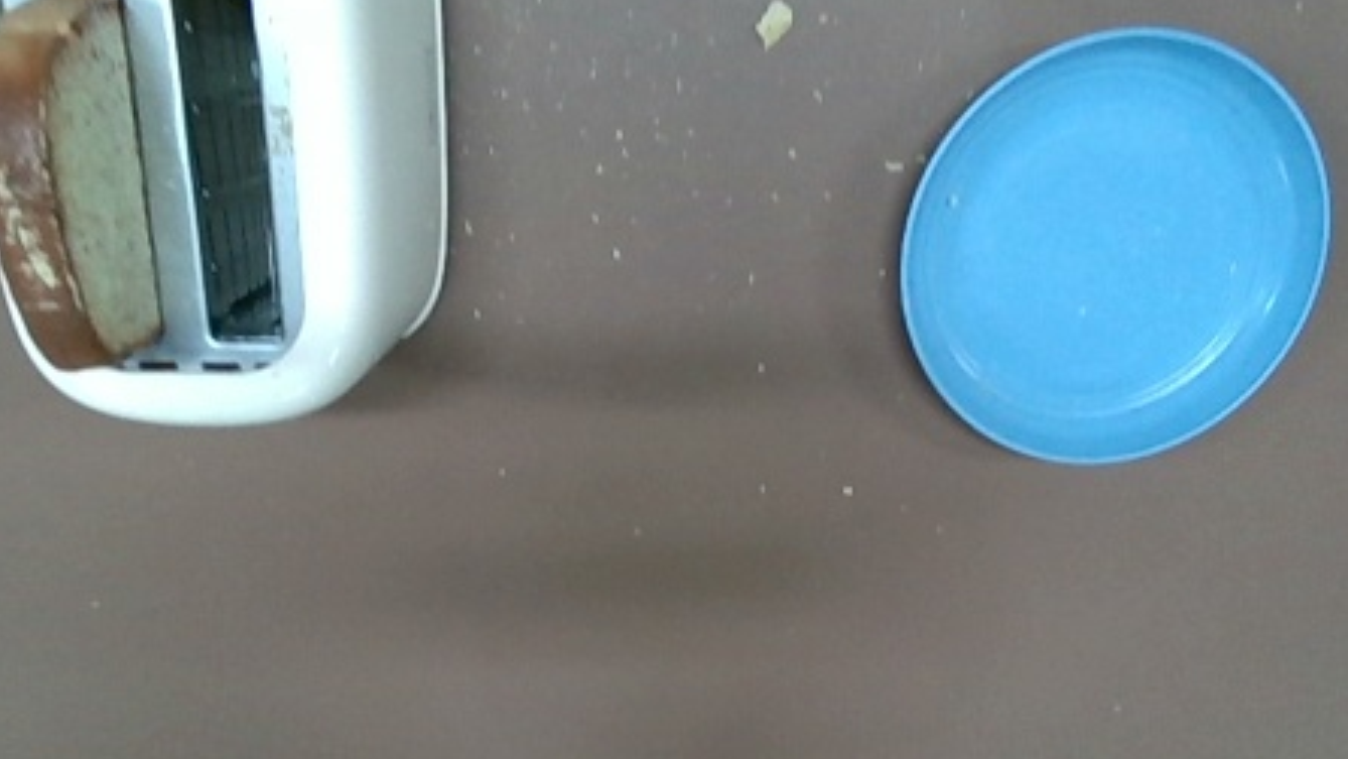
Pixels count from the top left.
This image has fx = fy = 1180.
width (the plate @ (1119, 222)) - 19.7 cm.
